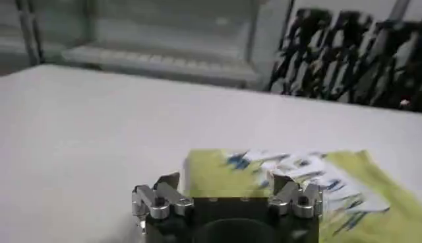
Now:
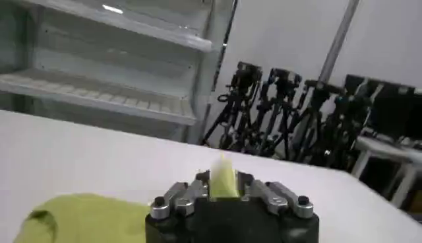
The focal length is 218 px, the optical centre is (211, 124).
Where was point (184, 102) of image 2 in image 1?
[241, 61]
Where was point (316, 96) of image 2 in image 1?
[390, 40]
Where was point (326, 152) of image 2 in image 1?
[402, 101]
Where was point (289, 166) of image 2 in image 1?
[384, 113]
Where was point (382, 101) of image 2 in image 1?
out of view
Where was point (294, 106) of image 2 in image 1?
[360, 55]
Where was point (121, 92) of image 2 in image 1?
[180, 54]
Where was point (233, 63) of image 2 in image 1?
hidden
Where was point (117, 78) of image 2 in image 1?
[171, 41]
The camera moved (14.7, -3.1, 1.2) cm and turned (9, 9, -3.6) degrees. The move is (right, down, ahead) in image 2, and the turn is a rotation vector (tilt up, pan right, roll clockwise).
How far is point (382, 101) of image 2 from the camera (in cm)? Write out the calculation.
Match in image 1: out of view, so can't triangulate
Depth ≈ 160.0 cm
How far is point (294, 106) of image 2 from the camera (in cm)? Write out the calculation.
Match in image 1: (360, 55)
Lens distortion: small
Corrected for the turn = (360, 55) rotated by (-9, -9, 3.6) degrees = (313, 103)
Disparity in x = 313 - 294 = 19 px
Pixels from centre = 313 - 211 = 102 px
Depth = (focal length * move right - pixels from centre * move ahead) / disparity = (218 * 14.7 - 102 * 1.2) / 19 = (3204.6 - 122.4) / 19 = 3082.2 / 19 = 162.2 cm
